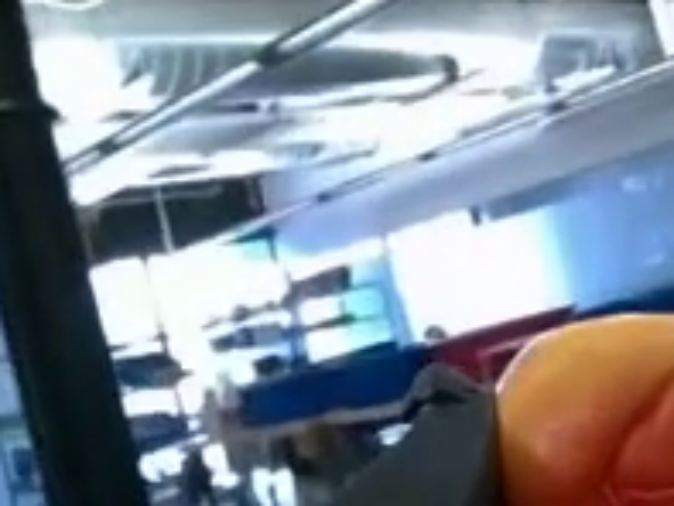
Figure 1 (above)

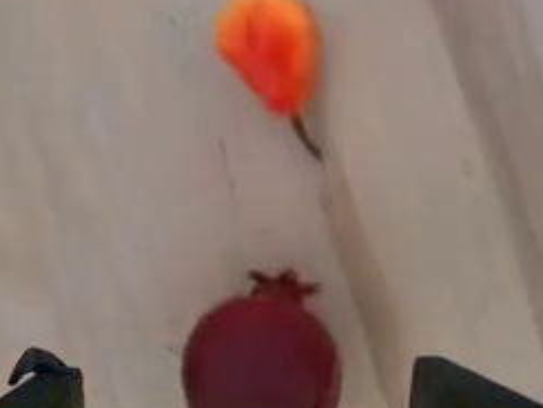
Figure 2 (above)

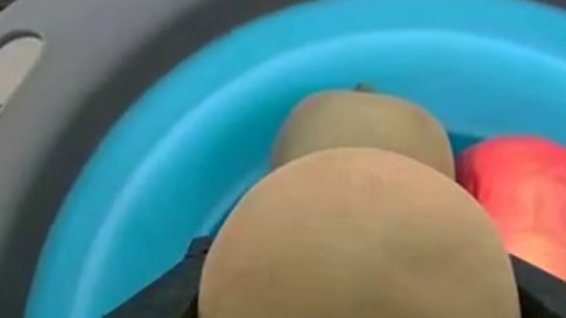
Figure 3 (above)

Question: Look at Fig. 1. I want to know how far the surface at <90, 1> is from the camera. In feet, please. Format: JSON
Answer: {"result_ft": 13.9}

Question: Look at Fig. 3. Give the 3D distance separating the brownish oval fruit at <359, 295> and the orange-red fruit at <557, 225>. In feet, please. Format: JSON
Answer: {"result_ft": 0.3}

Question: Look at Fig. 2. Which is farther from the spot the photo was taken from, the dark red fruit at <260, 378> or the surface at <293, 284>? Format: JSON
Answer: {"result": "surface at <293, 284>"}

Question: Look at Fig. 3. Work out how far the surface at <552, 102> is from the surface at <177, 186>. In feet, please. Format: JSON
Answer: {"result_ft": 0.3}

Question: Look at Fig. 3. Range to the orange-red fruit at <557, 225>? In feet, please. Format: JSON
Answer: {"result_ft": 0.4}

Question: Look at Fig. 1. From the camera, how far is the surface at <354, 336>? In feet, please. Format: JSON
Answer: {"result_ft": 16.1}

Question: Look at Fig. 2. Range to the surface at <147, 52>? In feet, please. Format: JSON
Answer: {"result_ft": 0.7}

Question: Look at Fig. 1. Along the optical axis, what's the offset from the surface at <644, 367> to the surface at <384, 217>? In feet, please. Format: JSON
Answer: {"result_ft": 16.4}

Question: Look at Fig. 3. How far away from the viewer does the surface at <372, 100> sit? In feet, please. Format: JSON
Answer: {"result_ft": 0.5}

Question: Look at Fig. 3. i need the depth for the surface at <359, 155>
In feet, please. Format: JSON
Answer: {"result_ft": 0.3}

